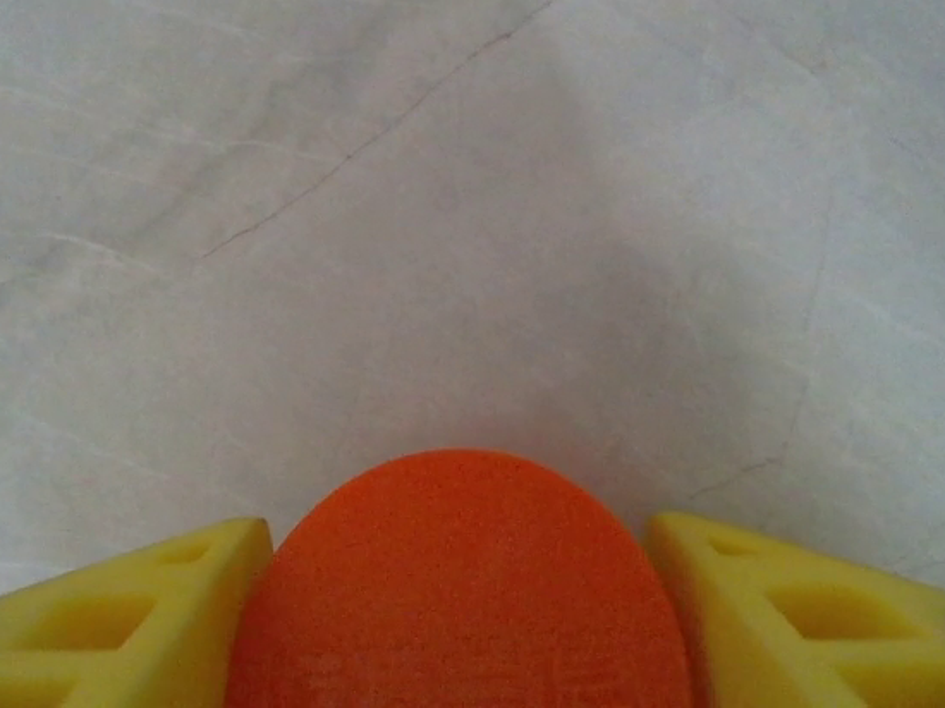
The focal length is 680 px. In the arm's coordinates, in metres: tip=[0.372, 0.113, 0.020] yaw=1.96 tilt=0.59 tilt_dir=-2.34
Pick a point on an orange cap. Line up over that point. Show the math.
Orange cap: pixel (461, 595)
Where the gripper would land: (454, 552)
Offset right in the picture ≈ 0.006 m
Offset up in the picture ≈ 0.001 m
Picture right, in the arm's axes = (cos(yaw), sin(yaw)) = (cos(1.96), sin(1.96)) = (-0.379, 0.925)
Picture up, in the arm's axes = (-sin(yaw), cos(yaw)) = (-0.925, -0.379)
Move = offset right × picture right + offset up × picture up = 0.006 × (-0.379, 0.925) + 0.001 × (-0.925, -0.379) = (-0.003, 0.005) m
New position = tip + move = (0.372, 0.113) + (-0.003, 0.005) = (0.369, 0.118) m
Length of the move = √((-0.003)² + 0.005²) = 0.006 m
Already lined up (within 0.02 m)? 0.006 < 0.02, so yes
